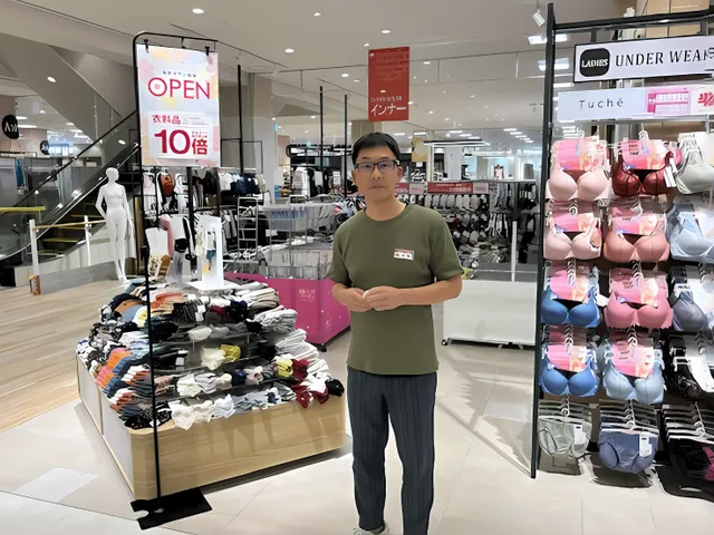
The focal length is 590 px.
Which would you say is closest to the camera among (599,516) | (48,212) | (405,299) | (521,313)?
(405,299)

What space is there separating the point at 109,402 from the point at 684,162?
3.28 metres

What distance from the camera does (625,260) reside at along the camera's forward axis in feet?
10.1

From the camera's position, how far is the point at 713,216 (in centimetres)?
303

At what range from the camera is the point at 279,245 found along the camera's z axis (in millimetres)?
6177

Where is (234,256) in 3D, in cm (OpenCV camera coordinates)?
(-129, -11, 614)

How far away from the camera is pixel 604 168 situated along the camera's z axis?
311cm

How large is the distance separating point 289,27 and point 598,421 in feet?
20.9

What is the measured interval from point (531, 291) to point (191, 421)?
3.75 meters

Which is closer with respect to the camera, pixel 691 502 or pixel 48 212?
pixel 691 502

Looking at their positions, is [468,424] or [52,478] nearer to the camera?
[52,478]

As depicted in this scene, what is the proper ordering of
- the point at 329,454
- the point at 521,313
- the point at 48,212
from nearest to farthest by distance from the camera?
1. the point at 329,454
2. the point at 521,313
3. the point at 48,212

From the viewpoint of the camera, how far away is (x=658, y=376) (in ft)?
10.2

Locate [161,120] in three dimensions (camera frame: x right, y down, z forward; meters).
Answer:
(-0.96, -0.72, 2.84)

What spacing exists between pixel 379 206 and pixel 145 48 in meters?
1.47

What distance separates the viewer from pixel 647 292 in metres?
3.07

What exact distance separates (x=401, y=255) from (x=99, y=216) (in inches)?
419

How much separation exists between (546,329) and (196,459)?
2055mm

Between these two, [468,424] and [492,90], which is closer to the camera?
[468,424]

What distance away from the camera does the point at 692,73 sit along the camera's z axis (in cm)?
284

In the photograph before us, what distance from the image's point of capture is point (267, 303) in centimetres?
359

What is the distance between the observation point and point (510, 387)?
4764 mm

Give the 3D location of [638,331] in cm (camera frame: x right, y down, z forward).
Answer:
(156, 36, 330)
